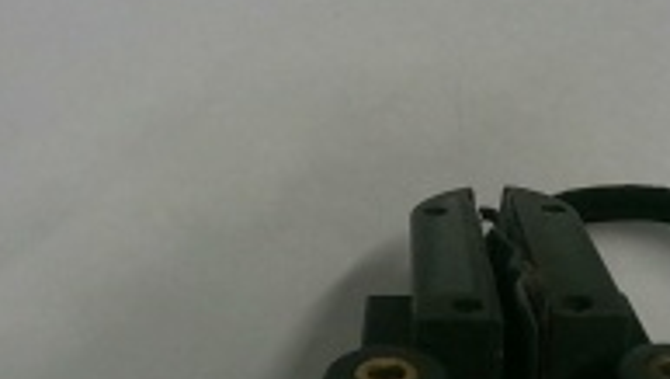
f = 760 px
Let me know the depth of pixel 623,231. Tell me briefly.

Roughly 10.9 cm from the viewpoint.

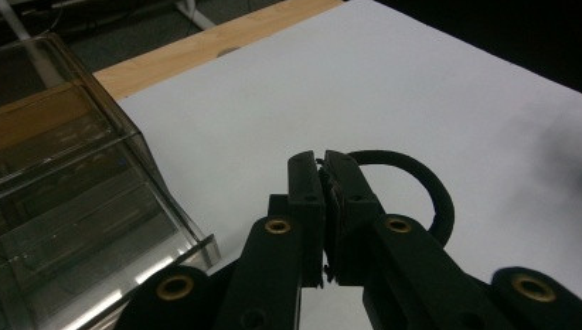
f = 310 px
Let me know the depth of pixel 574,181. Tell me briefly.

Roughly 28.3 cm from the viewpoint.

